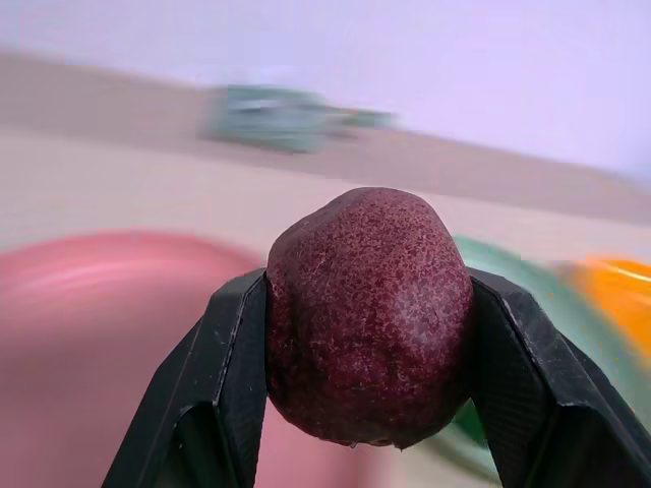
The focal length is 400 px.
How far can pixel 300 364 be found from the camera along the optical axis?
3.14 inches

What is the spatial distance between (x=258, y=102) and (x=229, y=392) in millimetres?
443

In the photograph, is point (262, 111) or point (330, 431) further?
point (262, 111)

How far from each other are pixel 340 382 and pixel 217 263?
0.535 feet

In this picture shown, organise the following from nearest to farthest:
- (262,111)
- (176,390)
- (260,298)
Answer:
1. (176,390)
2. (260,298)
3. (262,111)

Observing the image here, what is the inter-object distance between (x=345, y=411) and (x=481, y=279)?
40 mm

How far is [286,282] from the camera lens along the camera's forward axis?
8.7 centimetres

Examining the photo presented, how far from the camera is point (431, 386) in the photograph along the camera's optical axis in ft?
0.248

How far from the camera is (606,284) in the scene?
349 millimetres

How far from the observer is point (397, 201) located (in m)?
0.092

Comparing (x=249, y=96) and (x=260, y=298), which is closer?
(x=260, y=298)

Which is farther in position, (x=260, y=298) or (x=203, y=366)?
(x=260, y=298)

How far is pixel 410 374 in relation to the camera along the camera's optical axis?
7.4 centimetres

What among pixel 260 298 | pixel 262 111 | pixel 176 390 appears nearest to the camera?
pixel 176 390

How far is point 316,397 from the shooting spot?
0.255 feet

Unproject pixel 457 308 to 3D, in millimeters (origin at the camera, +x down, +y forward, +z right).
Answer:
(12, 80, 26)

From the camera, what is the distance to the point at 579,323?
11.36 inches

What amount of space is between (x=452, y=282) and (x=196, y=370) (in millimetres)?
51

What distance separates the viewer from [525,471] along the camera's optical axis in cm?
6.5

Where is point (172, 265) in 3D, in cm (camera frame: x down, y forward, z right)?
(1.1, 21.6, -8.2)

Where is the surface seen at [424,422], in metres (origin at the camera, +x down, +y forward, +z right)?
(0.034, 0.078, 0.019)

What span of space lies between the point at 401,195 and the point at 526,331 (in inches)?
1.64

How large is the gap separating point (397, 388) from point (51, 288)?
17.9 cm
